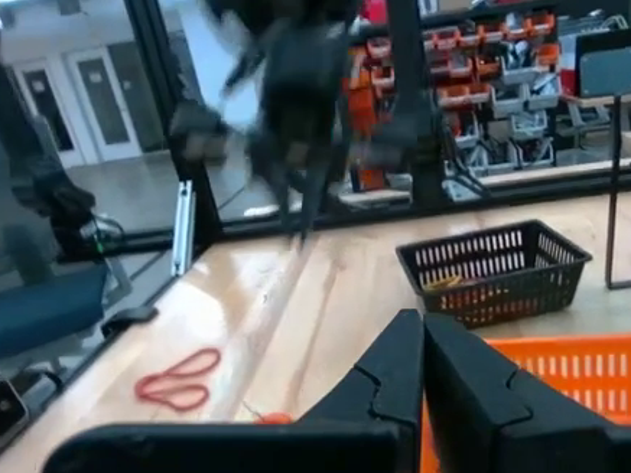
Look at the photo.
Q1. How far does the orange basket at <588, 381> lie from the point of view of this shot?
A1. ~10.6 inches

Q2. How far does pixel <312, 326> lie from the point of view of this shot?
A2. ~19.2 inches

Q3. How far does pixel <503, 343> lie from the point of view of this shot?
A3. ~11.2 inches

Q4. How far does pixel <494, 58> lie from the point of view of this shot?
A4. ~79.2 inches

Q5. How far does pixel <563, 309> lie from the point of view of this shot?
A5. ~16.1 inches

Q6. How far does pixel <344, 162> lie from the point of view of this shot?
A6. ~13.8 inches

